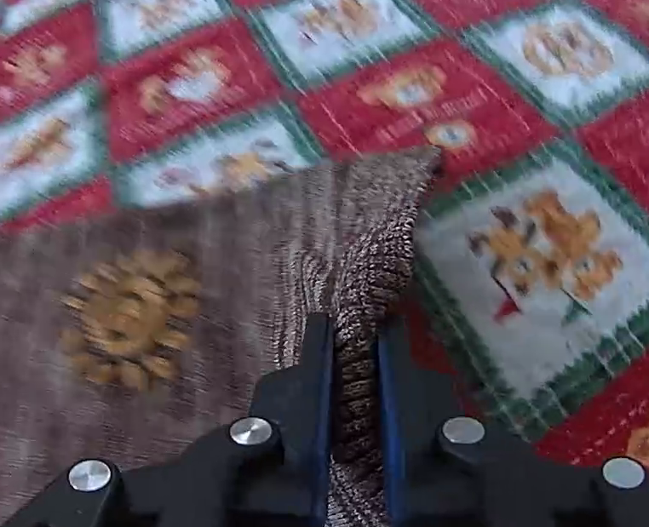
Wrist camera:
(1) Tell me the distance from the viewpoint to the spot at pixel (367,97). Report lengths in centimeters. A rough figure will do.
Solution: 24 centimeters
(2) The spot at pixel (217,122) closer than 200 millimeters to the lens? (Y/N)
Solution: N
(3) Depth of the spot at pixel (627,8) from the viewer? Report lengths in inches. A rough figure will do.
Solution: 10 inches
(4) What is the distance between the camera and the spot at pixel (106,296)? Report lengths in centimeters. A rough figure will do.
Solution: 18 centimeters
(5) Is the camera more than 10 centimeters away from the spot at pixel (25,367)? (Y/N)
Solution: Y
